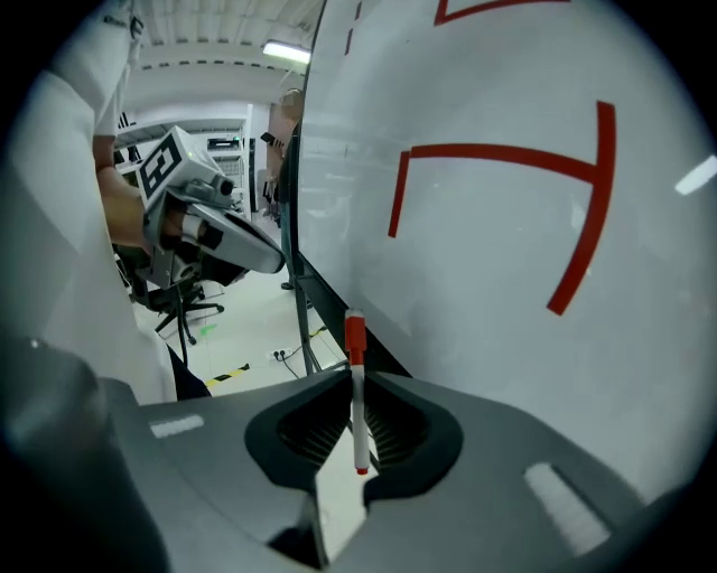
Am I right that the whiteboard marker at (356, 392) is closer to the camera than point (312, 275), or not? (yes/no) yes
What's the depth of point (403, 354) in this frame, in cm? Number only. 18.1
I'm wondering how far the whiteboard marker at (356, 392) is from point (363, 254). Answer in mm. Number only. 155
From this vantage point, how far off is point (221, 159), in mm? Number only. 1445
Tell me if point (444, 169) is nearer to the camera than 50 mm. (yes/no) no
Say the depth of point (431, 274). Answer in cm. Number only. 13.3
